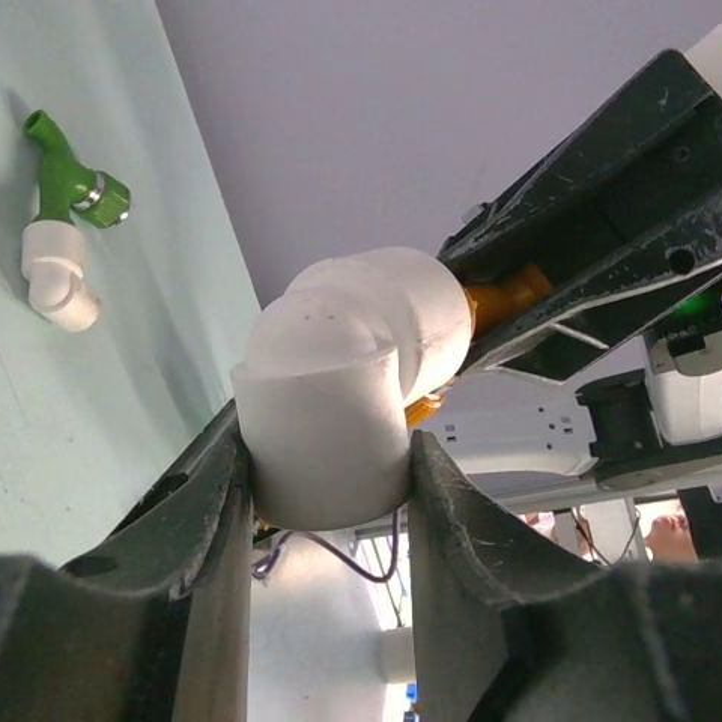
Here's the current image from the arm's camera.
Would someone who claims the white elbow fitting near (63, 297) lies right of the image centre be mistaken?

yes

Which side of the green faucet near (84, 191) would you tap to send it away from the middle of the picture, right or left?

right

